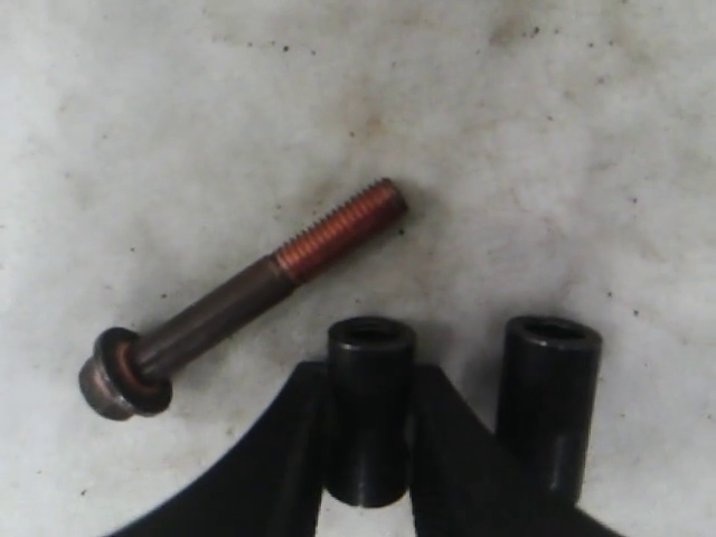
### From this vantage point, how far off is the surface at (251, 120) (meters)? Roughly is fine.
I'd say 0.11 meters.

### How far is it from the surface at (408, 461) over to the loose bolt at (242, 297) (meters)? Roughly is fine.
Somewhere around 0.05 meters.

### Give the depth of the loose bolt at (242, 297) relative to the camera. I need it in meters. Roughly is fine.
That's 0.11 meters.

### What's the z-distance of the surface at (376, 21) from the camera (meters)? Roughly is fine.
I'd estimate 0.10 meters.

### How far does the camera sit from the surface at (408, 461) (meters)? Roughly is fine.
Maybe 0.11 meters.

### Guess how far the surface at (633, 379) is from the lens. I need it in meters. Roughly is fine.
Its depth is about 0.12 meters.

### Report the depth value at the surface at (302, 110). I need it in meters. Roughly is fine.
0.11 meters or so.

